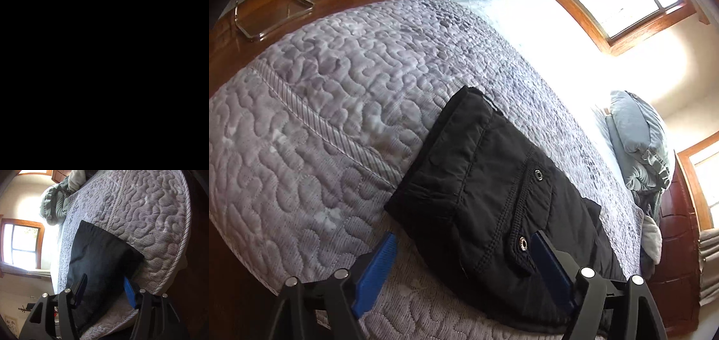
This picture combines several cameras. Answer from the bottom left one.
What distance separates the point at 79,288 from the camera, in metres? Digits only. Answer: 0.087
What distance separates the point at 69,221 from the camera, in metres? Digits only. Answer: 0.517
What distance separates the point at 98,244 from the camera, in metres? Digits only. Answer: 0.163
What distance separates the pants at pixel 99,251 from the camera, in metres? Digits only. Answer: 0.156
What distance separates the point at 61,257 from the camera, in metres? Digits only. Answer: 0.647
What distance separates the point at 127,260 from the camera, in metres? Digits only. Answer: 0.120
